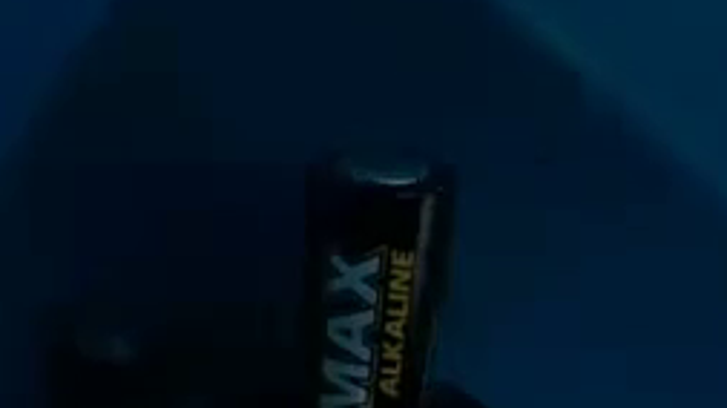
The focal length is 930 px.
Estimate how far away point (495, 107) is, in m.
0.116
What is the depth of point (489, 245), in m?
0.121
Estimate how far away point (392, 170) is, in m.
0.082
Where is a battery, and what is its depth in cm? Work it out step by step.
Location: (377, 199)
Opposite edges: (306, 383), (423, 389)
Apparent size = sqrt((423 - 306)**2 + (389 - 383)**2) = 117 px
Actual size ~ 1.1 cm
Distance = focal length * actual size / apparent size = 930 * 1.1 / 117 = 8.7 cm
